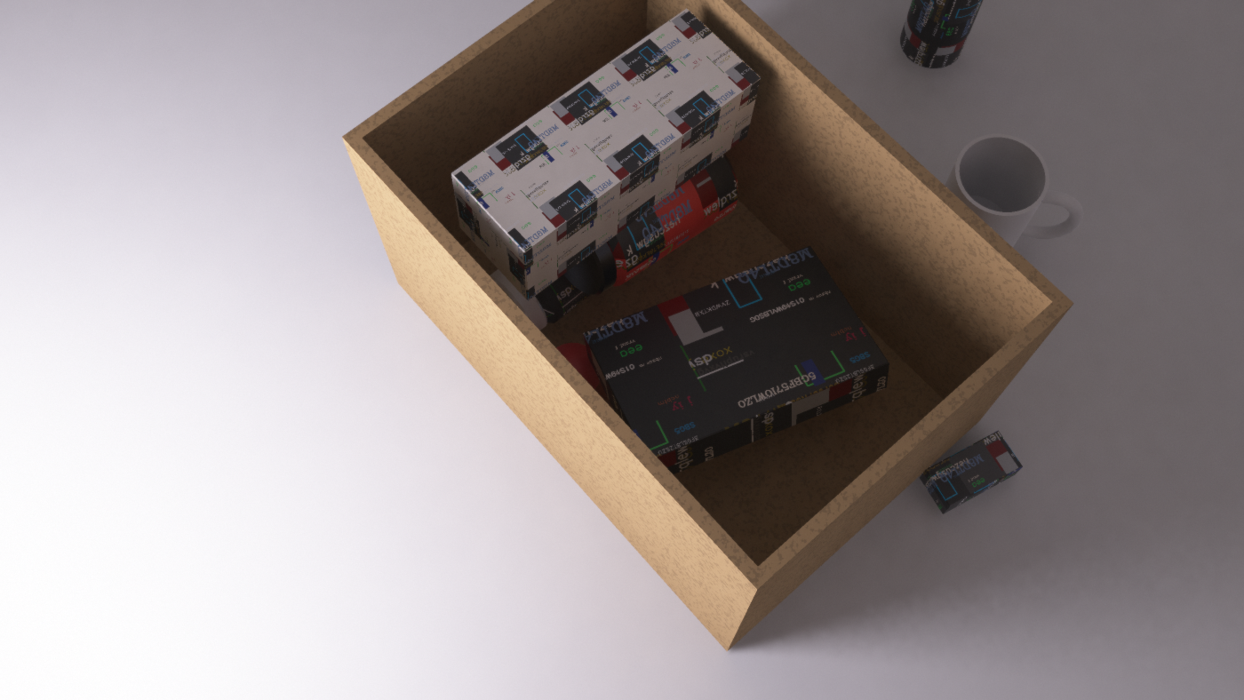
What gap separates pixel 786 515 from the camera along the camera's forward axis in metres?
0.945

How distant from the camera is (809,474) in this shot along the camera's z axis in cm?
95.6

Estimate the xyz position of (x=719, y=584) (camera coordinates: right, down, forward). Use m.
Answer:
(0.059, 0.142, 0.781)

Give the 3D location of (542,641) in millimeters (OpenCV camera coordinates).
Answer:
(-56, 206, 914)

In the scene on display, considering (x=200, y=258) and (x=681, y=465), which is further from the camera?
(x=200, y=258)

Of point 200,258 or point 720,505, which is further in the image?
point 200,258

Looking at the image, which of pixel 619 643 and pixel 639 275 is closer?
pixel 619 643

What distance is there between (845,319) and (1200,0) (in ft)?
1.607

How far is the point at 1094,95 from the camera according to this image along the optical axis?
108.2cm

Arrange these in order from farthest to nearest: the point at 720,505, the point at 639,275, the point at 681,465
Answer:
the point at 639,275
the point at 720,505
the point at 681,465

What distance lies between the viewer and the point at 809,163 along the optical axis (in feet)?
2.961

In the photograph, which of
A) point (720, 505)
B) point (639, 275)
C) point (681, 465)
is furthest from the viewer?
point (639, 275)

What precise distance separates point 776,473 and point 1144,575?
0.897 ft

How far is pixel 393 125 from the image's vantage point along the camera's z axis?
0.828m

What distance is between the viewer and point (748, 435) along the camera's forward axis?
88.4cm

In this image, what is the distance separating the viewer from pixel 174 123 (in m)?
1.072

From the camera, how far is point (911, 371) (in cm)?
98.7

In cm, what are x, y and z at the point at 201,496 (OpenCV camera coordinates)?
(-31.0, 10.8, 95.3)

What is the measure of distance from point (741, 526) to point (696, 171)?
0.849 ft

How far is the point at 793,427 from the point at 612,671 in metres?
0.224

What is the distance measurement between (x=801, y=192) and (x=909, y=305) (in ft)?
0.370

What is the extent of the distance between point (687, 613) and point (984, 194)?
41.3cm

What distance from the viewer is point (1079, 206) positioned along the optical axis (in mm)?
960
